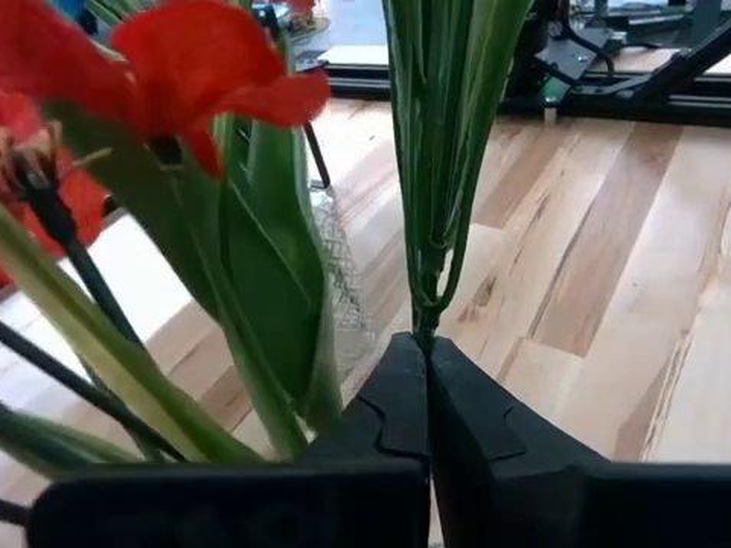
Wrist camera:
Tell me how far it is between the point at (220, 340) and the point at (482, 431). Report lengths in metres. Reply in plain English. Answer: About 0.351 m, straight-line.
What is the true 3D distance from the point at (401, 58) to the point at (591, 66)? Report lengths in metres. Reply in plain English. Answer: About 0.529 m apart.
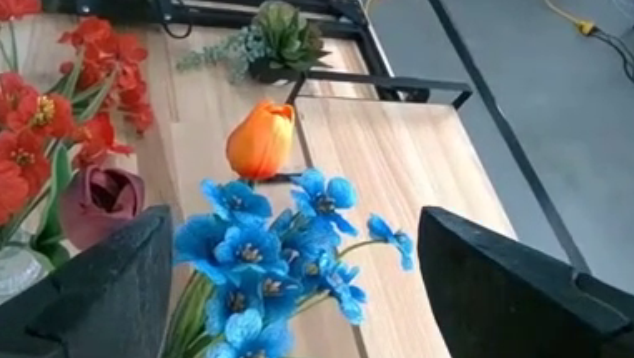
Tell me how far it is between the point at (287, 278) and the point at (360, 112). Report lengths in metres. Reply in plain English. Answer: About 0.328 m, straight-line.
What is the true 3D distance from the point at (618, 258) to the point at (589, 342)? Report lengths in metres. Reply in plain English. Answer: About 2.414 m apart.
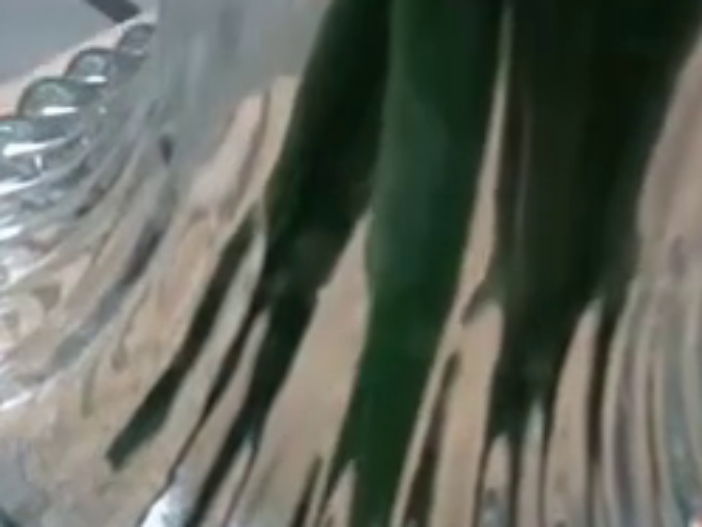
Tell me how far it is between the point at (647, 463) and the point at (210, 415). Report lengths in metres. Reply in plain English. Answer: About 0.029 m, straight-line.
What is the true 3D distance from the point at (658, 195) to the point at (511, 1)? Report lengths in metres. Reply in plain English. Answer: About 0.017 m apart.
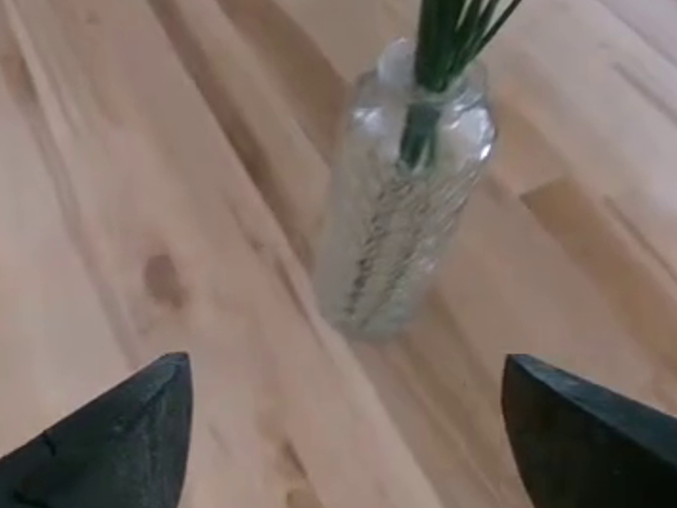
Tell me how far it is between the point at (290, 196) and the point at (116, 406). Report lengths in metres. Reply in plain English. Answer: About 0.261 m, straight-line.
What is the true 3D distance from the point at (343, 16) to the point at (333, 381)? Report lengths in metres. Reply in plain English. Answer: About 0.273 m apart.
